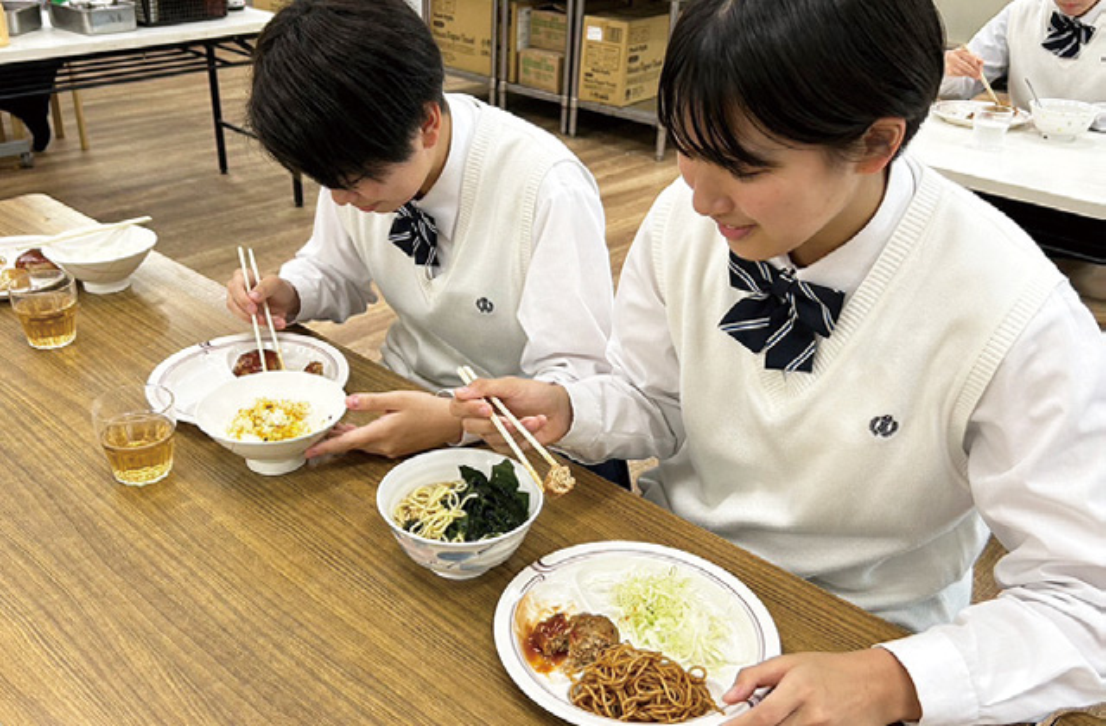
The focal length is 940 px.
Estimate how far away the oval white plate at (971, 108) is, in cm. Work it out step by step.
Opposite edges: (932, 113), (1030, 115)
True size ≈ 28.7 cm
Size in pixels = sqrt((1030 - 932)^2 + (115 - 113)^2) = 98 px
Distance from the camera = focal length * true size / size in pixels = 940 * 28.7 / 98 = 275.3 cm
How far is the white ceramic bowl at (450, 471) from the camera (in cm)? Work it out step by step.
Opposite edges: (375, 501), (544, 501)
True size ≈ 18.8 cm
Size in pixels = 544 - 375 = 169 px
Distance from the camera = focal length * true size / size in pixels = 940 * 18.8 / 169 = 104.6 cm
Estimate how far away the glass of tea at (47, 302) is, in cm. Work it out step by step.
Opposite edges: (42, 264), (42, 350)
True size ≈ 13.2 cm
Size in pixels = 350 - 264 = 86 px
Distance from the camera = focal length * true size / size in pixels = 940 * 13.2 / 86 = 144.3 cm
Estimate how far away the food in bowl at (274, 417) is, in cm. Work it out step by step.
Opposite edges: (226, 429), (310, 429)
True size ≈ 11.3 cm
Size in pixels = 310 - 226 = 84 px
Distance from the camera = focal length * true size / size in pixels = 940 * 11.3 / 84 = 126.5 cm
